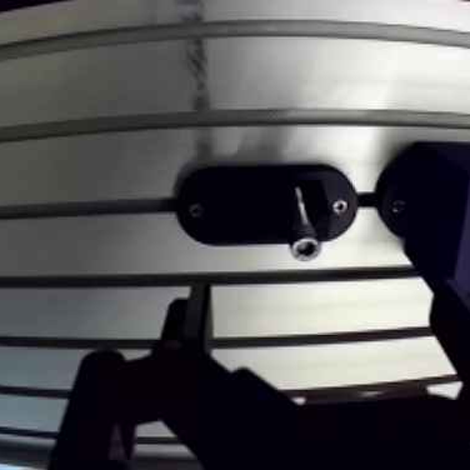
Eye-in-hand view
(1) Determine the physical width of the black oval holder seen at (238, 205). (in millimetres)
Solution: ~45 mm
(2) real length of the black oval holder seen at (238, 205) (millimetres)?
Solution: ~104 mm
